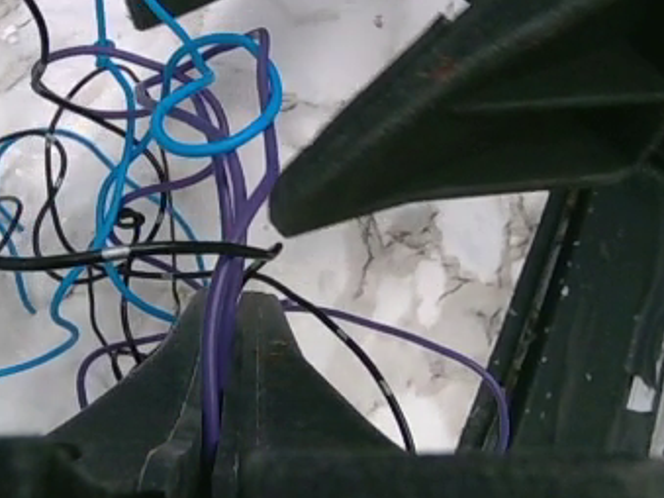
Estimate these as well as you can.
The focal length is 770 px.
depth of the spot at pixel (663, 430)
Roughly is fine.
~34cm.
depth of the spot at pixel (533, 167)
Roughly is fine.
~16cm.
depth of the spot at pixel (239, 393)
Roughly is fine.
~9cm.
depth of the spot at pixel (520, 51)
Roughly is fine.
~13cm.
depth of the spot at pixel (134, 422)
Roughly is fine.
~8cm.
depth of the spot at pixel (424, 275)
Roughly is fine.
~31cm.
Between the spot at pixel (427, 61) and the spot at pixel (533, 167), how far is it? Roughly is fine.
~4cm.
